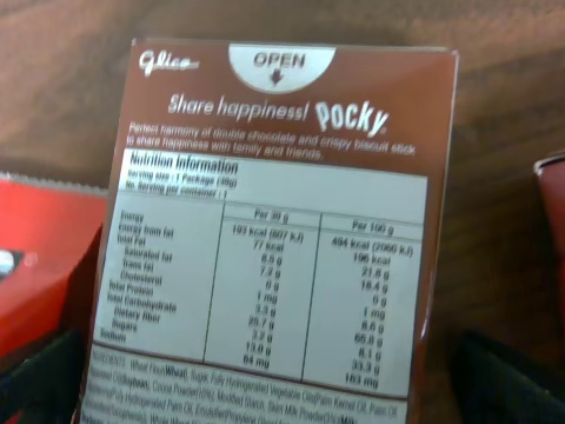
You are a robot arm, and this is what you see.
Input: displacement to the brown packet at (266, 265), fingertip origin, gripper axes
[meters] Reply in plain English.
Output: About 0.001 m to the right, 0.029 m up and 0.007 m back.
